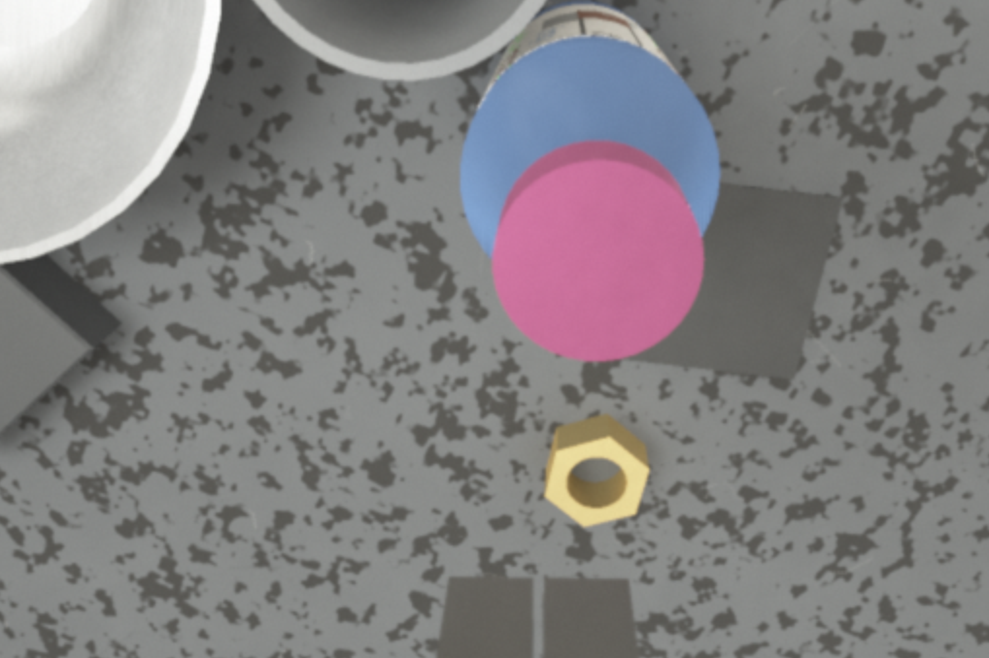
How far forward, along the gripper's axis, is the nut from the tips of the jaws? Round it. Don't use digits.
=> twenty centimetres
Operator question: is the nut to the gripper's left in this view?
=> no
find the forward offset of the bottle from the fingertips along the tool axis
Round it. Don't use digits.
=> five centimetres
Where does the tile @ <754, 284> sit laterally compared with the fingertips? Round it. Don't use digits.
=> seven centimetres to the right
What side-to-side motion aligns the claw with the surface at <857, 299>? Round it. Don't use digits.
=> ten centimetres to the right
how far ahead of the gripper tips is the tile @ <754, 284> along its axis
Round it. Don't use digits.
=> twenty-one centimetres
Which way is the surface at <239, 6>, left or right of the gripper jaws?
=> left
